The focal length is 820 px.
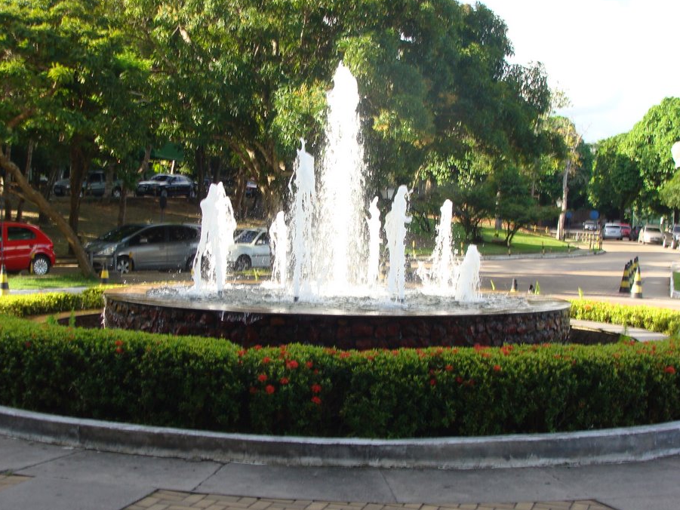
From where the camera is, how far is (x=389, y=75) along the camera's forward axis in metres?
18.8

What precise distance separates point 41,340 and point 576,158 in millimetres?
60021

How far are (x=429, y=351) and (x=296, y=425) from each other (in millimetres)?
1247

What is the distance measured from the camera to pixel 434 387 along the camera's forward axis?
20.3 feet

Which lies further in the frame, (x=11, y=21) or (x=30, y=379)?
(x=11, y=21)

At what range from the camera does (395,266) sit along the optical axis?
11.7 metres

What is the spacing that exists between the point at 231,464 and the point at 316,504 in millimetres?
932

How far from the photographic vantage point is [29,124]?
72.2 ft

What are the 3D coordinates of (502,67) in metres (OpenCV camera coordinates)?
(4.75, -5.49, 24.16)

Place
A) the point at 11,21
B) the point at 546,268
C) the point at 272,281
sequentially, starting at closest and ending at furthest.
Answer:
the point at 272,281
the point at 11,21
the point at 546,268

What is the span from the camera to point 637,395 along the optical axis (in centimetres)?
661

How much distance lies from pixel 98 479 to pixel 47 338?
1845 millimetres

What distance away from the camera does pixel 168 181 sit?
5082 cm

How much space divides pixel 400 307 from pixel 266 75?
1193cm

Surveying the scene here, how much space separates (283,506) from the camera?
200 inches

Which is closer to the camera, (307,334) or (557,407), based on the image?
(557,407)

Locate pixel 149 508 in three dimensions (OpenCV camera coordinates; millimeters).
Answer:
(-1167, 1554, 4982)

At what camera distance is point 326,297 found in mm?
11140

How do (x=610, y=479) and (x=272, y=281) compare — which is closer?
(x=610, y=479)

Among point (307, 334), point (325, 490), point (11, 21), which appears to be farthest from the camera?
point (11, 21)

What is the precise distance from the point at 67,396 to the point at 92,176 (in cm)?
4836

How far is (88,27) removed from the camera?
20.4 metres

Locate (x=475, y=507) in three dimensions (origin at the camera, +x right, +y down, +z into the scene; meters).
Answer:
(0.85, 1.59, 5.15)
